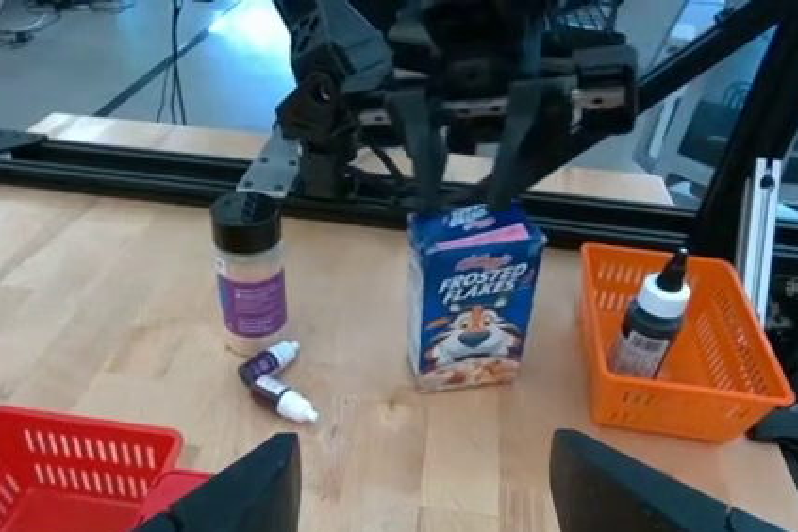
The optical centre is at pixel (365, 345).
**What translation vector, in centimetres, points from the camera to the spice jar? Axes: x forward, y left, z up.**
(38.5, 7.6, 8.3)

